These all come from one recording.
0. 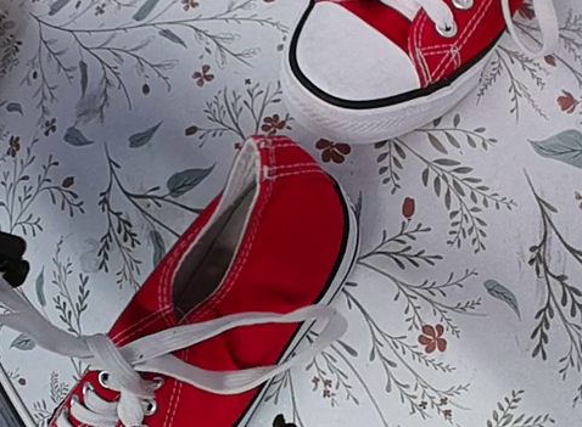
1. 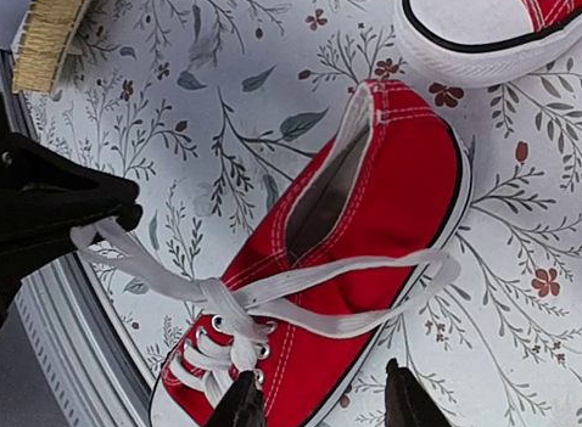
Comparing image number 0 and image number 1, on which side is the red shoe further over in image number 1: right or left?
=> Right.
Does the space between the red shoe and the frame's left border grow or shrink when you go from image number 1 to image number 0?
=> Shrink.
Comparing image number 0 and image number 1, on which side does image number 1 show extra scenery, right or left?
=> Left.
